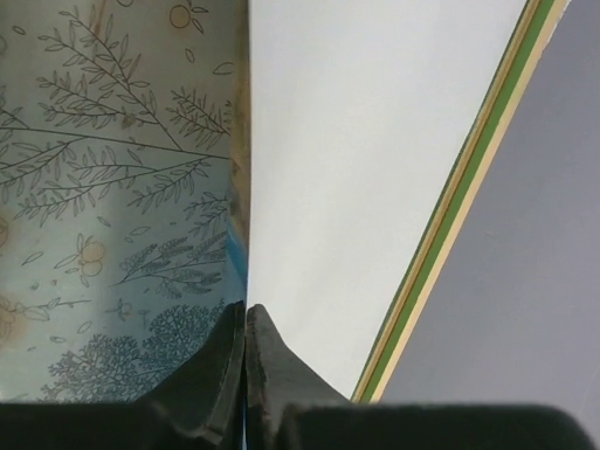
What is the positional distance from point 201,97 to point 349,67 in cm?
8.7

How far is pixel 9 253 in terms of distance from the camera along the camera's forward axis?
17.5 centimetres

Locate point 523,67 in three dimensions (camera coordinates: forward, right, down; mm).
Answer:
(345, 142, -101)

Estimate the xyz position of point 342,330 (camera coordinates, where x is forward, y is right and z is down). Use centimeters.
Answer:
(37.3, 3.0, 7.8)

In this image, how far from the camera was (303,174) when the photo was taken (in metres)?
0.269

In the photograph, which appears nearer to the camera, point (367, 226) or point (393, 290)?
point (367, 226)

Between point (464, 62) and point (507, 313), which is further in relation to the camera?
point (507, 313)

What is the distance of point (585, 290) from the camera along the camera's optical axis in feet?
1.363

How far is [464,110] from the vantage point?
34.5cm

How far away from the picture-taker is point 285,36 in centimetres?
22.3

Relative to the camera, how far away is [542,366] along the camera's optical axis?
1.410 feet

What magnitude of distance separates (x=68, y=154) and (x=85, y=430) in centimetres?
16.6

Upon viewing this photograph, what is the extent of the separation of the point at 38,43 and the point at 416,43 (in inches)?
7.85

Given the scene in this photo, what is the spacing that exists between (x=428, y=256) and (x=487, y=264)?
0.337 feet

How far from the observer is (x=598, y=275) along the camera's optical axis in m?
0.411

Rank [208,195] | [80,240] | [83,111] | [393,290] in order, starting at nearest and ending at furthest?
[83,111] < [80,240] < [208,195] < [393,290]

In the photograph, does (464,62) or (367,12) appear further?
(464,62)

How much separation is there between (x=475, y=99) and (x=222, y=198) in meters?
0.199

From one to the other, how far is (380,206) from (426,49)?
0.096 m

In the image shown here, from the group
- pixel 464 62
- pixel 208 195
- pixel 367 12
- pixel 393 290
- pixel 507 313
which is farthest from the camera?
pixel 507 313

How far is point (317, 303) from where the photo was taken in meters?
0.335

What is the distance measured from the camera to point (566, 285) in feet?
1.391

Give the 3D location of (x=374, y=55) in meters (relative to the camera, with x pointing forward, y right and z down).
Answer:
(0.267, 0.037, -0.086)
